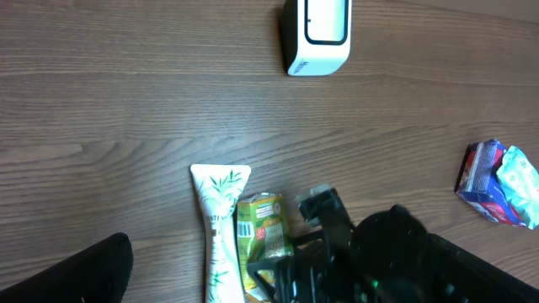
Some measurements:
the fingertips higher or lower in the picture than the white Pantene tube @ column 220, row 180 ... lower
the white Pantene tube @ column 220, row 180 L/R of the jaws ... left
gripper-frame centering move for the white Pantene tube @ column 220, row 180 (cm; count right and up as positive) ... [-6.7, -11.9]
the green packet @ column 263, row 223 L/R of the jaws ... left
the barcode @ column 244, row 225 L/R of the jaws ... left
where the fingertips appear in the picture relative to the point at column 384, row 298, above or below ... above
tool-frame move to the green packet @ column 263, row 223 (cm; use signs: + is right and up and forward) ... [-1.1, -17.1, 21.2]
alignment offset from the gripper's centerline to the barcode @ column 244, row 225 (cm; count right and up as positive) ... [-3.4, -16.9]
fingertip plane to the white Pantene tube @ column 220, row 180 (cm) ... 23.6
